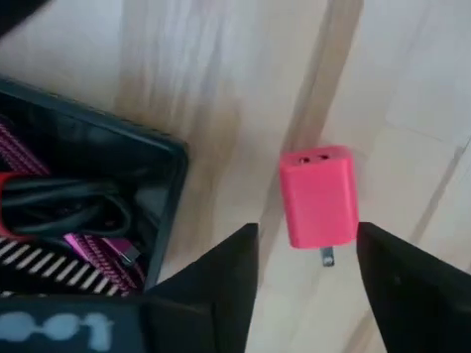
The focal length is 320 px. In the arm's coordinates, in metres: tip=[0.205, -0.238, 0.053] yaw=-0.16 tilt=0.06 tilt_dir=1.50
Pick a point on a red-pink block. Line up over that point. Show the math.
Red-pink block: at (316, 194)
Going straight down, the gripper lands at: (306, 208)
Offset right in the picture ≈ 0.004 m
Offset up in the picture ≈ 0.006 m
Picture right, in the arm's axes = (cos(yaw), sin(yaw)) = (cos(-0.16), sin(-0.16)) = (0.987, -0.159)
Picture up, in the arm's axes = (-sin(yaw), cos(yaw)) = (0.159, 0.987)
Move = offset right × picture right + offset up × picture up = 0.004 × (0.987, -0.159) + 0.006 × (0.159, 0.987) = (0.005, 0.005) m
Target = tip + move = (0.205, -0.238) + (0.005, 0.005) = (0.210, -0.233) m
Length of the move = √(0.005² + 0.005²) = 0.007 m
Lined up already (within 0.02 m)? 0.007 < 0.02, so yes
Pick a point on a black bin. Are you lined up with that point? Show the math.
Black bin: at (82, 198)
Going straight down, the gripper lands at: (306, 208)
Offset right in the picture ≈ -0.096 m
Offset up in the picture ≈ 0.005 m
Picture right, in the arm's axes = (cos(yaw), sin(yaw)) = (cos(-0.16), sin(-0.16)) = (0.987, -0.159)
Picture up, in the arm's axes = (-sin(yaw), cos(yaw)) = (0.159, 0.987)
Move = offset right × picture right + offset up × picture up = -0.096 × (0.987, -0.159) + 0.005 × (0.159, 0.987) = (-0.094, 0.020) m
Target = tip + move = (0.205, -0.238) + (-0.094, 0.020) = (0.111, -0.218) m
Length of the move = √((-0.094)² + 0.020²) = 0.096 m
Lined up (within 0.02 m)? 0.096 ≥ 0.02, so no
